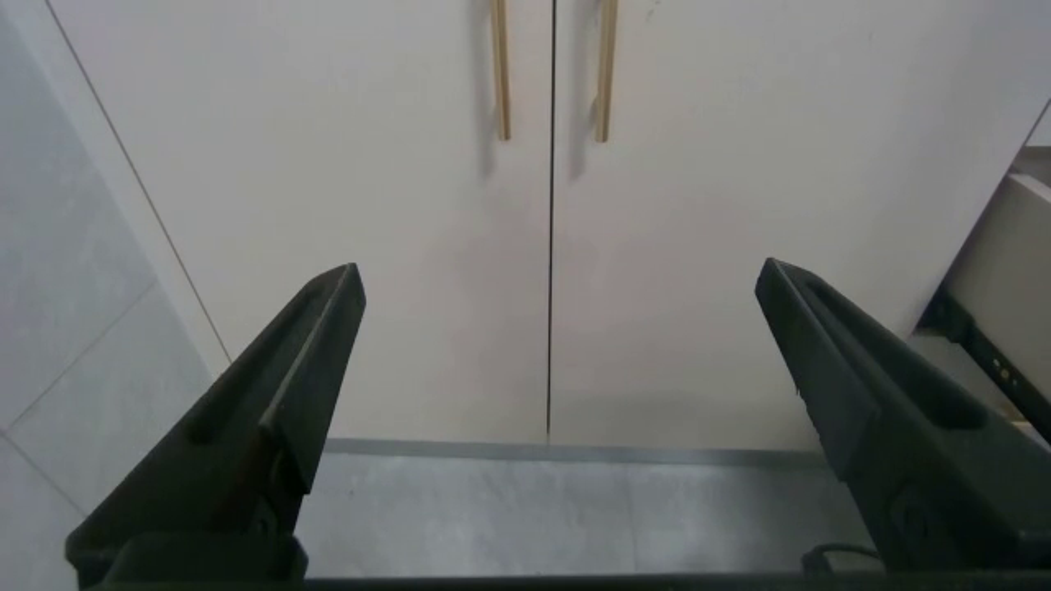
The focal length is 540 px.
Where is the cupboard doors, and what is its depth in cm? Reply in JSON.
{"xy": [739, 247], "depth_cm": 53.7}
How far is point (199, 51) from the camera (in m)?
0.441
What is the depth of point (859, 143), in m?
0.463
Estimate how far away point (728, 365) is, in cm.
64.7
